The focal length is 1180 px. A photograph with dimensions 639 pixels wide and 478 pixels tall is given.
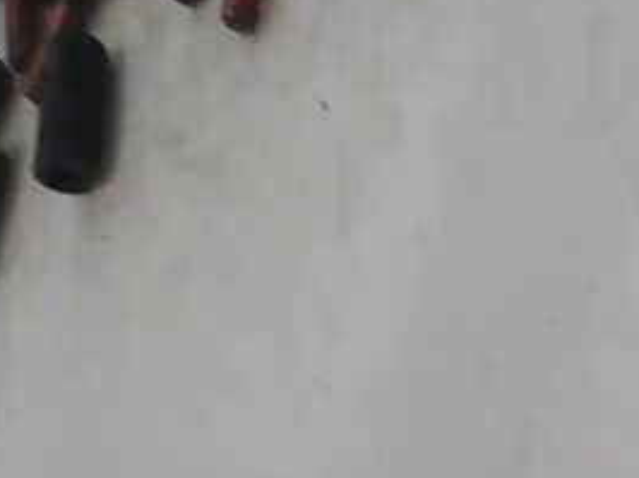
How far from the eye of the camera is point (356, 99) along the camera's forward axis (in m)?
0.26

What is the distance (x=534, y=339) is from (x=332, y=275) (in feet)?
0.18

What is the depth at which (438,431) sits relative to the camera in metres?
0.22

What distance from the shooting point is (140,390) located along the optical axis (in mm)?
280

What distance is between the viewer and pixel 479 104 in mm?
234

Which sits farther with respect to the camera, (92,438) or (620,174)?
(92,438)

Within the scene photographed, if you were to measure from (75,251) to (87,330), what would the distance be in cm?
2.2

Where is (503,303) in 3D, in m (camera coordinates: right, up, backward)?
(0.033, -0.012, -0.216)

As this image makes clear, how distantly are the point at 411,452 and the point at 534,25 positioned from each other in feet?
0.28

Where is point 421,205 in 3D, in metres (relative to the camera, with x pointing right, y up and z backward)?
(0.020, 0.007, -0.237)

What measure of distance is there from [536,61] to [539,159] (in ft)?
0.07

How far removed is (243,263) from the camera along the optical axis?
268 mm

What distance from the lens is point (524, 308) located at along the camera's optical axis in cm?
21.3

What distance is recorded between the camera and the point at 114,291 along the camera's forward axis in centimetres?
29.6

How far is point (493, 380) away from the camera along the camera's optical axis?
21.2cm

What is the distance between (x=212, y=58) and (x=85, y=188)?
4.8 cm

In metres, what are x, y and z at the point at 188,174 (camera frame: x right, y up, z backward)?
(-0.030, 0.015, -0.289)

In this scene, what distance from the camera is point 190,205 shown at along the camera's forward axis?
28.5 cm

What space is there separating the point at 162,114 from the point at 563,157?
0.12 m
